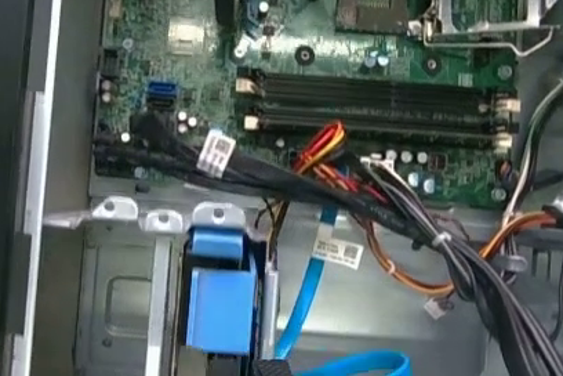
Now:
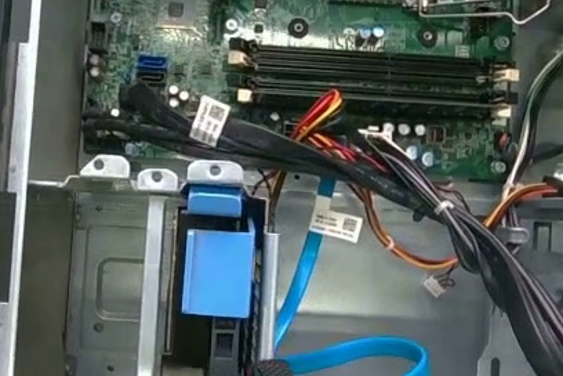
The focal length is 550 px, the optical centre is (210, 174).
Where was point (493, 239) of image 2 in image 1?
[489, 271]
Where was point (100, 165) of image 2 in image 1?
[110, 207]
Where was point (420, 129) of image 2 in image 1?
[422, 156]
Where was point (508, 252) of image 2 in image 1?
[503, 283]
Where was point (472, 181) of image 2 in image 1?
[473, 208]
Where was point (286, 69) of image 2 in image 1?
[292, 97]
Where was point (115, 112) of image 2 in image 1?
[125, 137]
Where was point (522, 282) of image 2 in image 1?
[515, 314]
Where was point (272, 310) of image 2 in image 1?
[272, 339]
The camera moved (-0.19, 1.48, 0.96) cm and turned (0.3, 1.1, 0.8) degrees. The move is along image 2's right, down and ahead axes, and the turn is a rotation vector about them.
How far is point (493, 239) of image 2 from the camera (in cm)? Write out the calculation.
Same point in image 1: (489, 271)
Lens distortion: small
Corrected for the turn = (489, 271) rotated by (-0.3, -1.1, -0.8) degrees = (477, 269)
Parallax in y = 269 − 239 = 30 px
Pixels from centre = 269 − 174 = 95 px
Depth = (focal length × move down − pixels from centre × move ahead) ÷ parallax = (550 × 1.48 − 95 × 0.96) ÷ 30 = (814 − 91.2) ÷ 30 = 722.8 ÷ 30 = 24.1 cm
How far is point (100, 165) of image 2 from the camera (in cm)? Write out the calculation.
Same point in image 1: (110, 207)
Lens distortion: small
Corrected for the turn = (110, 207) rotated by (-0.3, -1.1, -0.8) degrees = (100, 211)
Parallax in y = 211 − 165 = 46 px
Pixels from centre = 211 − 174 = 37 px
Depth = (focal length × move down − pixels from centre × move ahead) ÷ parallax = (550 × 1.48 − 37 × 0.96) ÷ 46 = (814 − 35.52) ÷ 46 = 778.48 ÷ 46 = 16.9 cm
